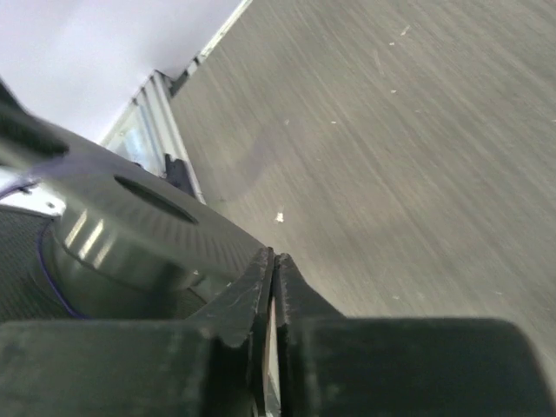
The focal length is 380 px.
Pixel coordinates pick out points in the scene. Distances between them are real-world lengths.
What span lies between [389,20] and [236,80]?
0.759 ft

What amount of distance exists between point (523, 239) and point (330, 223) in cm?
18.0

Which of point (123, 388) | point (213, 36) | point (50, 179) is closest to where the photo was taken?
point (123, 388)

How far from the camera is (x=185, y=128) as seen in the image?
61.1cm

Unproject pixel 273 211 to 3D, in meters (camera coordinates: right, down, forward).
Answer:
(-0.006, 0.004, 0.464)

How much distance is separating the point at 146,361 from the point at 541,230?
33.8 centimetres

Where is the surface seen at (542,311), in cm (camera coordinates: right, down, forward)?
(20.2, 7.8, 28.2)

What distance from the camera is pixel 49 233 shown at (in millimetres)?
183

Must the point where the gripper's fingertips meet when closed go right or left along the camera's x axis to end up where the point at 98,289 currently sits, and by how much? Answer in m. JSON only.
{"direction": "left", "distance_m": 0.085}

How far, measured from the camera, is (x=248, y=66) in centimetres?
54.2

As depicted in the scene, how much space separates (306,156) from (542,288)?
266 mm

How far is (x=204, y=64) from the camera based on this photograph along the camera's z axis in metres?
0.608

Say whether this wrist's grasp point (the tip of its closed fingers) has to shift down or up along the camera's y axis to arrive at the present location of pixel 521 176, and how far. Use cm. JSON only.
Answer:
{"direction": "up", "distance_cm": 4.6}

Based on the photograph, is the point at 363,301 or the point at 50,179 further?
the point at 363,301

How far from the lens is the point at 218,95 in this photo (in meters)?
0.572

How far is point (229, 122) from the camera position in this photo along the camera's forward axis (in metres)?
0.546

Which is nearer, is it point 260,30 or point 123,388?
point 123,388

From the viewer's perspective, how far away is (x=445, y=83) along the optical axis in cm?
35.9

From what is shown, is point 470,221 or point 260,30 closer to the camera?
point 470,221

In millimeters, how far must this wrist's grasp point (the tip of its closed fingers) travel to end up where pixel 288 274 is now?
38

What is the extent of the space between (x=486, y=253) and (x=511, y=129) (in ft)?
0.352

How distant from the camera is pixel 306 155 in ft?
1.471

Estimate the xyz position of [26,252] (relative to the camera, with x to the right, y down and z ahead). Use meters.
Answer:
(-0.117, 0.020, 0.174)

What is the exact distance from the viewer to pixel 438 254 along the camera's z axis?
0.336m

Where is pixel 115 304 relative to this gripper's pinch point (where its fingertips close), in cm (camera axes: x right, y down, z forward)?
(-7.8, 2.8, 3.5)

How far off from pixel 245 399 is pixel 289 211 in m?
0.392

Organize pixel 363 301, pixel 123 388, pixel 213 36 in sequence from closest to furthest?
pixel 123 388 → pixel 363 301 → pixel 213 36
